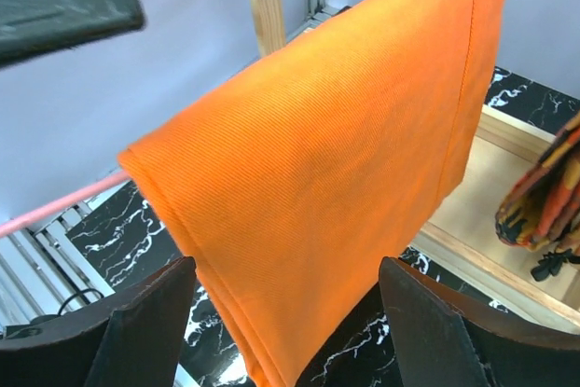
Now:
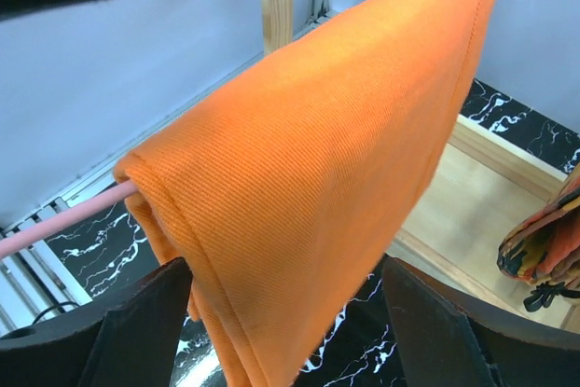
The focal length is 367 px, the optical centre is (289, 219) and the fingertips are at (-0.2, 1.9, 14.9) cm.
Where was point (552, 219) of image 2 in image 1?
[536, 179]
